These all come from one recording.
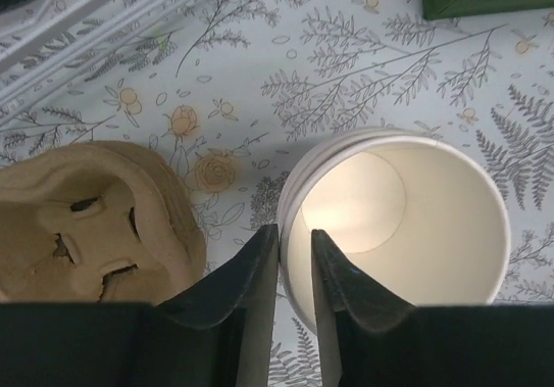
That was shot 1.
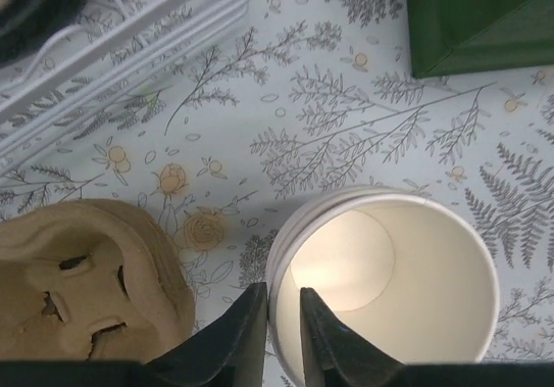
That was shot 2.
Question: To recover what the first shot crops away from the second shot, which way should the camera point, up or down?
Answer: Up.

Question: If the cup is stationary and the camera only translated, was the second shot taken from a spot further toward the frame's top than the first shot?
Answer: Yes.

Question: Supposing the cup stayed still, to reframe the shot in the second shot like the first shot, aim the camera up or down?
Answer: Down.

